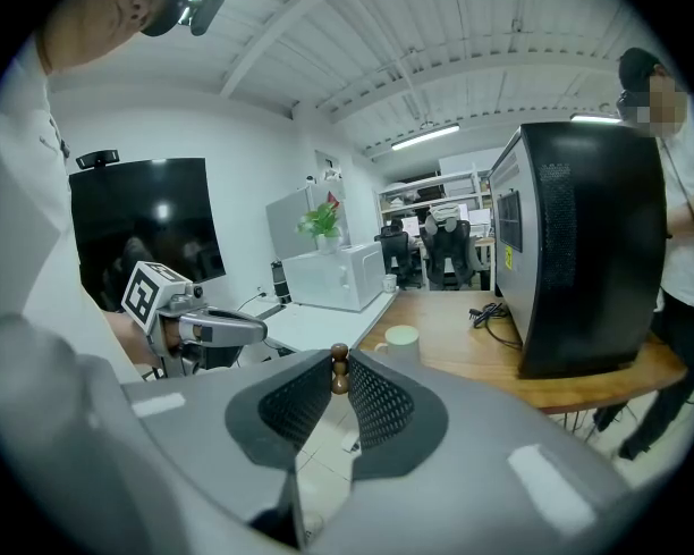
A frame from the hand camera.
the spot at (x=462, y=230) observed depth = 147.7 centimetres
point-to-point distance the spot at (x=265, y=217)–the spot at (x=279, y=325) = 113.0 centimetres
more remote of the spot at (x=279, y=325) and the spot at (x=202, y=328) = The spot at (x=279, y=325)
